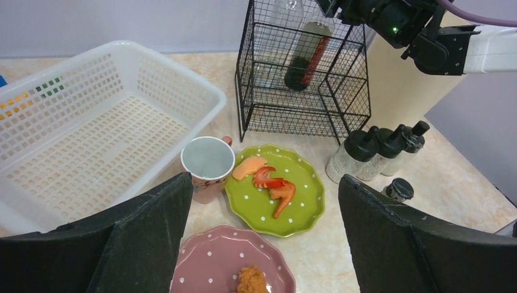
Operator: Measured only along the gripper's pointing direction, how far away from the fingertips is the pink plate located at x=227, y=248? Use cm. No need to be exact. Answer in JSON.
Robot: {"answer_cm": 6}
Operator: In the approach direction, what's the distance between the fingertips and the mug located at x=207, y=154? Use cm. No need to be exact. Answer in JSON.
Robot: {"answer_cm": 19}
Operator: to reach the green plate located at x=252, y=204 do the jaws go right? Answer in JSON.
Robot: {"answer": false}
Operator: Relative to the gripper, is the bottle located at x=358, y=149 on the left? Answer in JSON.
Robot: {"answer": false}
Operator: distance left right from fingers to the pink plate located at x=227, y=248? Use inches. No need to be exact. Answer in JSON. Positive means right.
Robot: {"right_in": -2}
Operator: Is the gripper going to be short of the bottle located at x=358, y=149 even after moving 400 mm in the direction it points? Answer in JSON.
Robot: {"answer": false}
